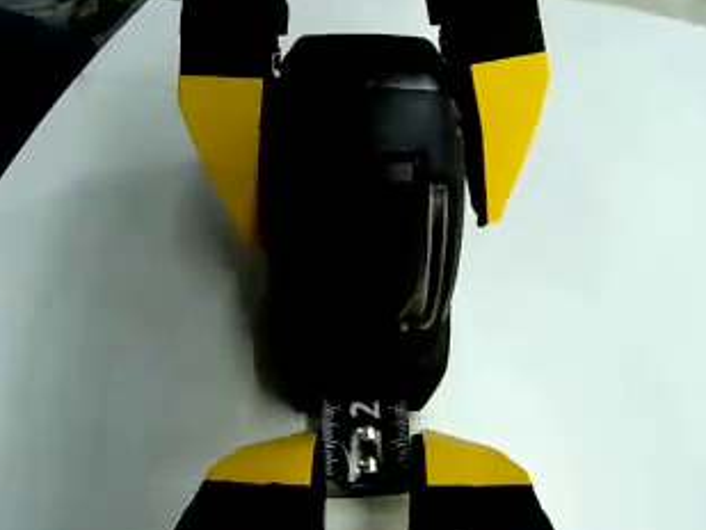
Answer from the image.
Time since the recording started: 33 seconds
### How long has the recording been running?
It has been running for 33 seconds.

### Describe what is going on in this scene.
A black tape measure sits between gripper fingers with yellow tips. Behind it is a plain white surface, with a dark area in the upper left corner.

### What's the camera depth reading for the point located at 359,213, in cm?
around 9.7 cm

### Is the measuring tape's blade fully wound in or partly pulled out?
Partly pulled out

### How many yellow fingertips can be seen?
There are four yellow fingertips.

